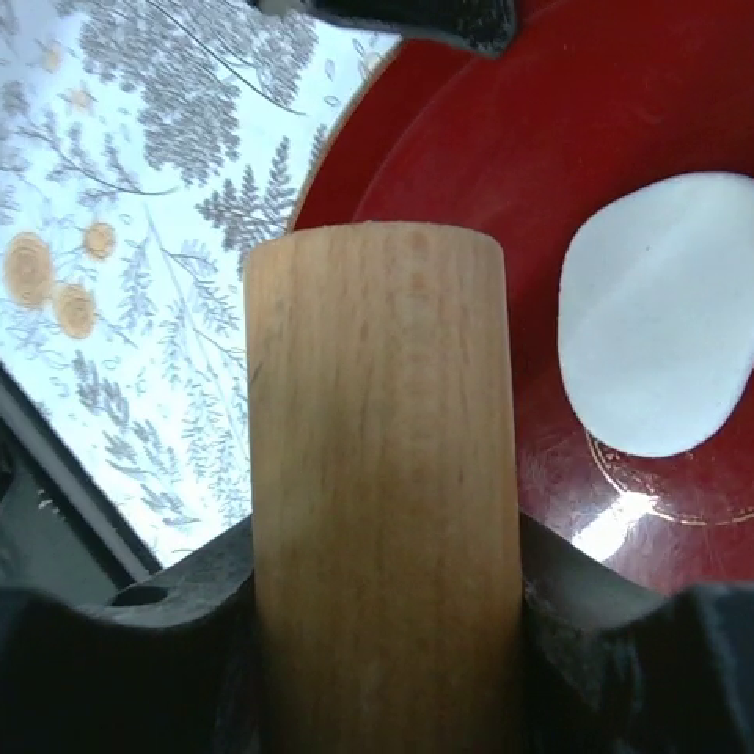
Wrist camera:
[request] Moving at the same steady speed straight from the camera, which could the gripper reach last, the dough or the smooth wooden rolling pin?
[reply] the dough
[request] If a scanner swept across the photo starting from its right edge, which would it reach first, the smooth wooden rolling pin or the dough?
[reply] the dough
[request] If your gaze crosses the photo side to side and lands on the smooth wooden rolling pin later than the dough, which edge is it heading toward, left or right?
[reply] left
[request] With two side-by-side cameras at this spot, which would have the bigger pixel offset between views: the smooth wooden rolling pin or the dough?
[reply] the smooth wooden rolling pin
